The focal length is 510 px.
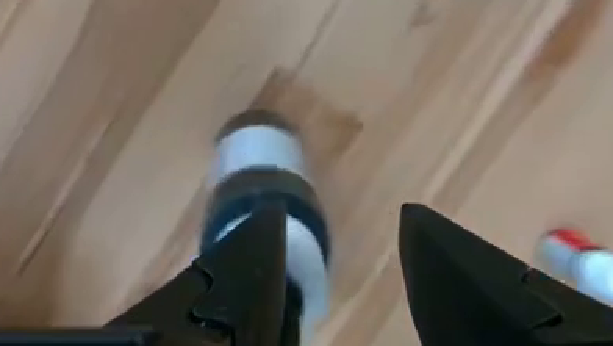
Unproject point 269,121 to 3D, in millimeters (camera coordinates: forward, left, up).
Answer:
(207, 15, 21)

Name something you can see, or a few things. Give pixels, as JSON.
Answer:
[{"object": "dark-bodied bottle", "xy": [258, 202]}]

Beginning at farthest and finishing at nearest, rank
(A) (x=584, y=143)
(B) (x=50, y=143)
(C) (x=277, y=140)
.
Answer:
(A) (x=584, y=143) > (B) (x=50, y=143) > (C) (x=277, y=140)

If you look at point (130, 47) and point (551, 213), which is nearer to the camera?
point (130, 47)

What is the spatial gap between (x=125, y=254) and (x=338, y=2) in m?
0.135

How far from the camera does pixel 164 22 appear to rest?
0.192 metres

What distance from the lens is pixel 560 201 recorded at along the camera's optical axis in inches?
9.31

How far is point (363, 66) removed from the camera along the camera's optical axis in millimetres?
207

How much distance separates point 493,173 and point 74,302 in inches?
7.46

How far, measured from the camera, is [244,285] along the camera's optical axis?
0.069 meters

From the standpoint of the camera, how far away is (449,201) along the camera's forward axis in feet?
0.749

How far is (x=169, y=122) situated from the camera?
20.2 cm

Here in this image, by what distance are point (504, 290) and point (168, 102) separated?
15.9cm

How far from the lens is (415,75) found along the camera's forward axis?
21.1 cm

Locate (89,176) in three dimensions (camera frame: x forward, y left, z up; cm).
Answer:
(20.2, 8.7, -0.1)

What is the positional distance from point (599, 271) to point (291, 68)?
0.148 m

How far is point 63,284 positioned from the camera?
0.693 ft

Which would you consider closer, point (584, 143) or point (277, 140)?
point (277, 140)
